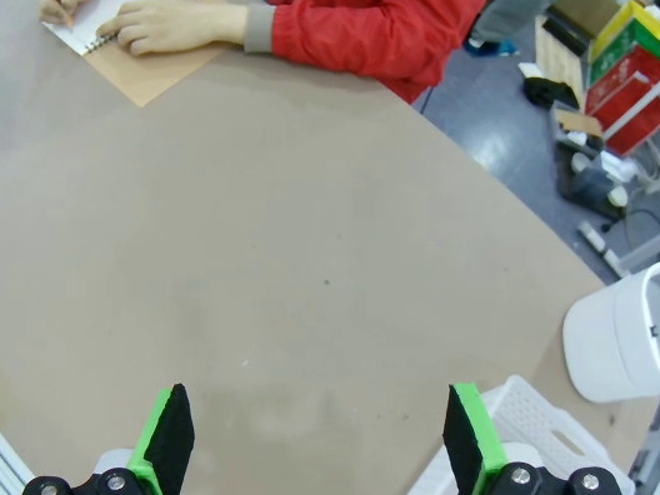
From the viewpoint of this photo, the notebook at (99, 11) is 53 centimeters away.
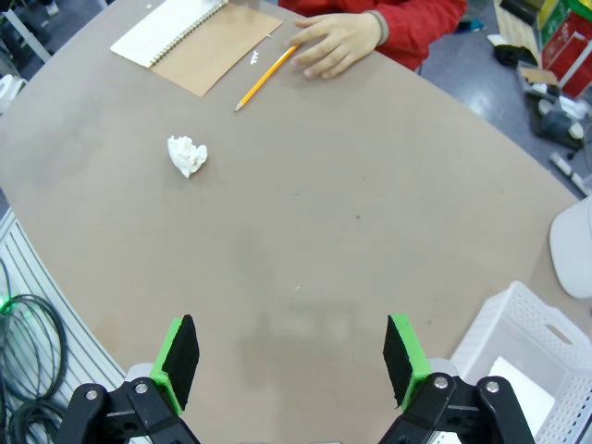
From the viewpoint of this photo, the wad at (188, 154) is 43 centimeters away.
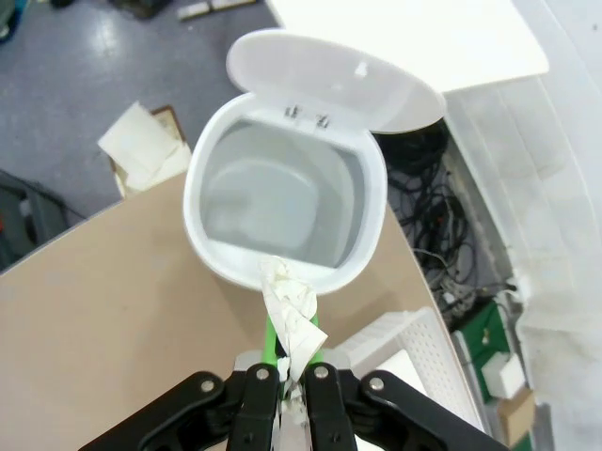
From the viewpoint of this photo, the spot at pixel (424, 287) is 39 centimeters away.
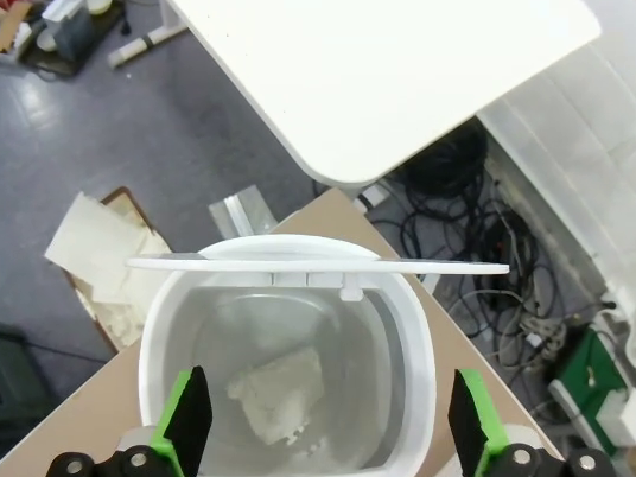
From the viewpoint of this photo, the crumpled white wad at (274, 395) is 29 centimeters away.
